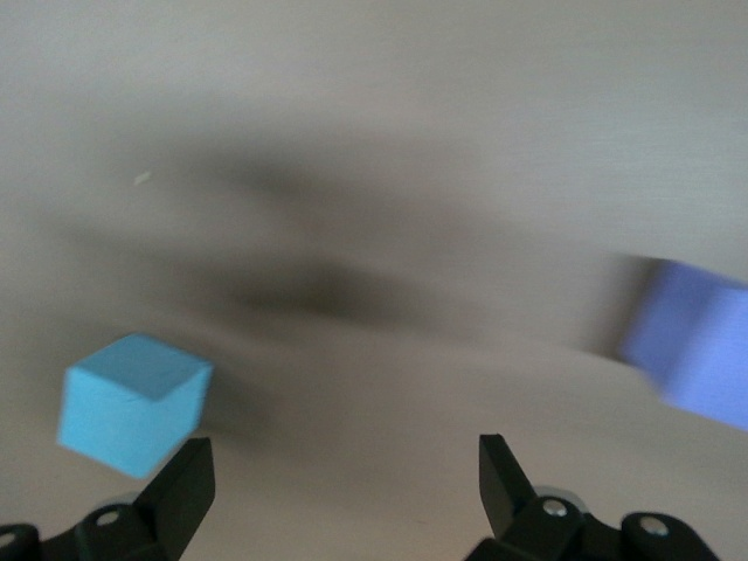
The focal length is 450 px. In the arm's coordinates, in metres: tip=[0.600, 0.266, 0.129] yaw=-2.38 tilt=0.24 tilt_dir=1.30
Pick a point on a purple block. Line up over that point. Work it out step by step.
Purple block: pixel (697, 353)
Spot straight below the gripper: (400, 328)
Gap right in the image ≈ 0.142 m
Gap up in the image ≈ 0.017 m, ignoring height (the point only appears below the landing spot because of the viewpoint)
Image right, in the arm's axes = (cos(yaw), sin(yaw)) = (cos(-2.38), sin(-2.38)) = (-0.724, -0.690)
Image up, in the arm's axes = (-sin(yaw), cos(yaw)) = (0.690, -0.724)
Move = gap right * image right + gap up * image up = 0.142 * (-0.724, -0.690) + 0.017 * (0.690, -0.724) = (-0.091, -0.110) m
New position = tip + move = (0.600, 0.266) + (-0.091, -0.110) = (0.509, 0.156) m
Length of the move = sqrt((-0.091)^2 + (-0.110)^2) = 0.143 m
Lined up already (within 0.02 m)? 0.143 >= 0.02, so no
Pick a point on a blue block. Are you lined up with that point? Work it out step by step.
Blue block: pixel (131, 402)
Spot straight below the gripper: (400, 328)
Gap right in the image ≈ -0.154 m
Gap up in the image ≈ -0.035 m
Image right, in the arm's axes = (cos(yaw), sin(yaw)) = (cos(-2.38), sin(-2.38)) = (-0.724, -0.690)
Image up, in the arm's axes = (-sin(yaw), cos(yaw)) = (0.690, -0.724)
Move = gap right * image right + gap up * image up = -0.154 * (-0.724, -0.690) + (-0.035) * (0.690, -0.724) = (0.087, 0.132) m
New position = tip + move = (0.600, 0.266) + (0.087, 0.132) = (0.687, 0.398) m
Length of the move = sqrt(0.087^2 + 0.132^2) = 0.158 m
Lined up (within 0.02 m)? 0.158 >= 0.02, so no
